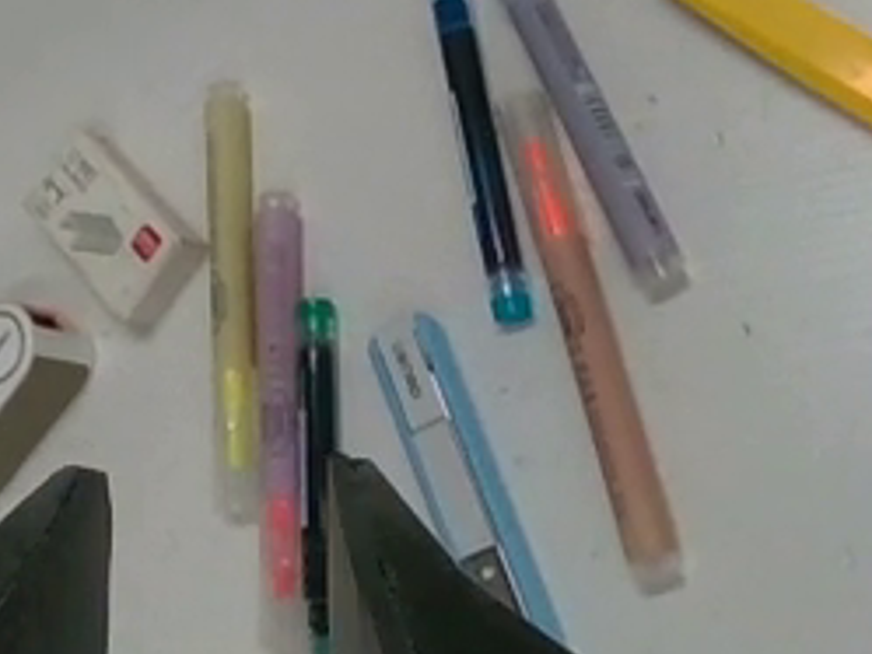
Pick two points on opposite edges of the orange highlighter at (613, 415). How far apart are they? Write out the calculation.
Real size ≈ 12.1 cm
Opposite edges: (519, 94), (665, 591)
Apparent size = √((665 - 519)² + (591 - 94)²) = 518 px
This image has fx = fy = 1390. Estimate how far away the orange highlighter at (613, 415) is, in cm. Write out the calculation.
Distance from the camera = focal length × real size / apparent size = 1390 × 12.1 / 518 = 32.5 cm
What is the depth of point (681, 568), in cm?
30.1
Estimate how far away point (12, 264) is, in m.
0.427
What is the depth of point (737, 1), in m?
0.307
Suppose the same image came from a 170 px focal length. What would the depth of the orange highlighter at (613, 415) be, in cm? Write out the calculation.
Distance from the camera = focal length × real size / apparent size = 170 × 12.1 / 518 = 4.0 cm
